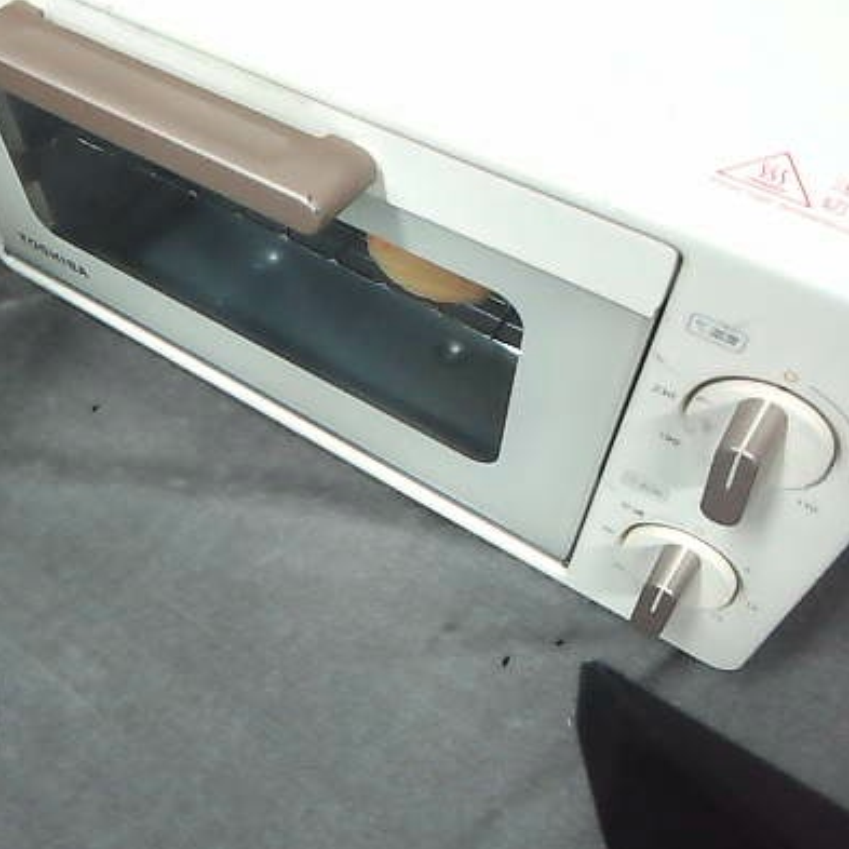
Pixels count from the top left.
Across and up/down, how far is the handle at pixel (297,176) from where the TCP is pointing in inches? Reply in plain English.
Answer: Approximately 0.1 inches right and 2.0 inches up.
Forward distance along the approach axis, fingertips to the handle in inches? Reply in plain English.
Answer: 6.1 inches along the approach axis.
